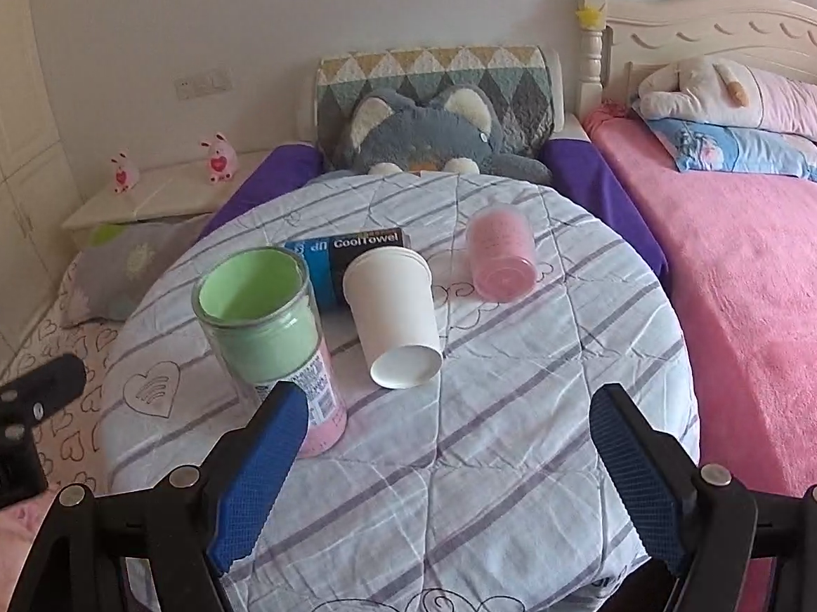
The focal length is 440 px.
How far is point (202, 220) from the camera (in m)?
1.088
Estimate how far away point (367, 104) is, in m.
1.067
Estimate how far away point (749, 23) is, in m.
0.986
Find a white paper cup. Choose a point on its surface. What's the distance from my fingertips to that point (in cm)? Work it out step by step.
Where the fingertips would meet: pixel (449, 397), depth ≈ 12.9 cm
White paper cup: pixel (386, 285), depth ≈ 32.3 cm
Forward = object depth − fingertip depth = 32.3 − 12.9 = 19.4 cm
Right of the fingertips ≈ -4.6 cm
Down from the fingertips ≈ -3.1 cm
Total distance = √(forward² + right² + down²) = √(19.4² + (-4.6)² + (-3.1)²) = 20.2 cm
